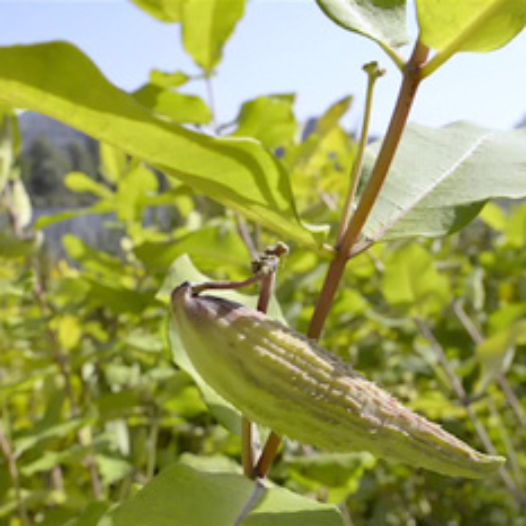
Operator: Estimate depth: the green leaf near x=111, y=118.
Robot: Approximately 0.267 metres.
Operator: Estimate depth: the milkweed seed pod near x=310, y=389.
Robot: Approximately 0.267 metres.
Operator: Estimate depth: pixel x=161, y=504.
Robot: Approximately 0.293 metres.
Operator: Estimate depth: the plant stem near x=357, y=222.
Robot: Approximately 0.312 metres.
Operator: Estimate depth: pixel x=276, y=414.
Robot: Approximately 0.268 metres.
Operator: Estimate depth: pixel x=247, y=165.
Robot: Approximately 0.288 metres.
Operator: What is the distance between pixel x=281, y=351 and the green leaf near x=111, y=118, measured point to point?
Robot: They're about 0.074 metres apart.
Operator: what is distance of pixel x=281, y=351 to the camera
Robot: Looks like 0.269 metres.
